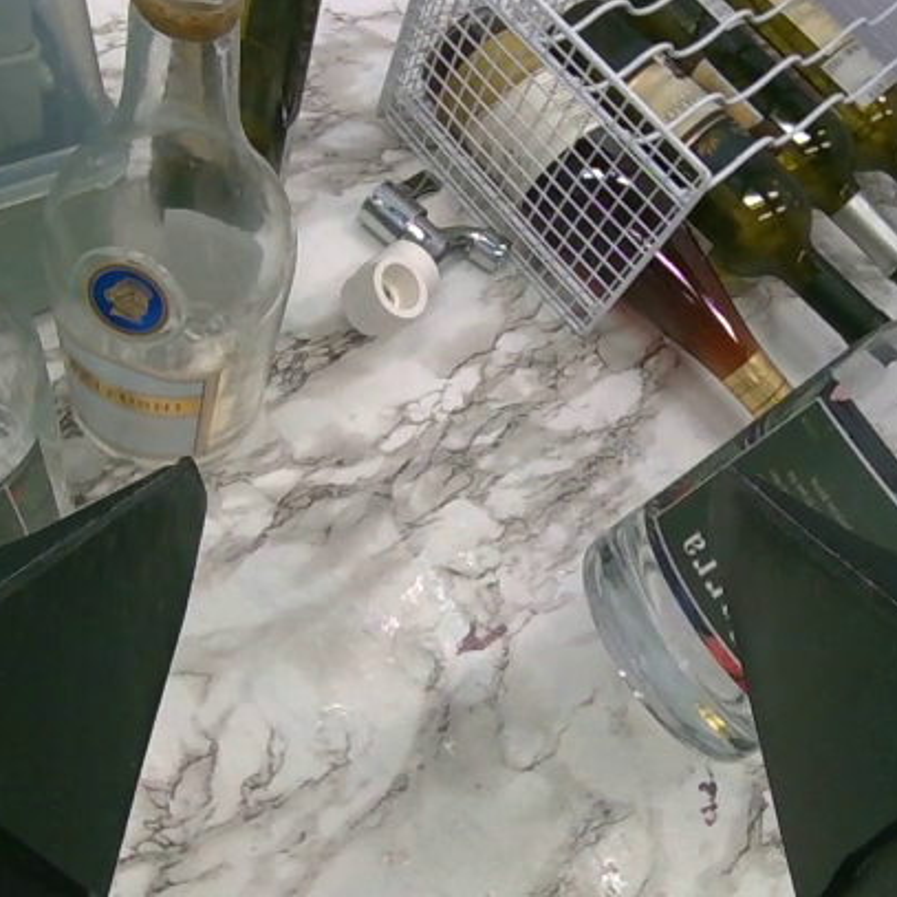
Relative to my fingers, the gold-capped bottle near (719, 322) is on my right.
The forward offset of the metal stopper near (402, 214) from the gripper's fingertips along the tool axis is 30.8 cm.
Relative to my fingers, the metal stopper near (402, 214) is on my left.
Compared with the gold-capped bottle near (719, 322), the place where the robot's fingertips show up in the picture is lower.
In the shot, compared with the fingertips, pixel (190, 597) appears lower.
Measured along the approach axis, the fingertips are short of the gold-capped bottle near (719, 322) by 26.2 cm.
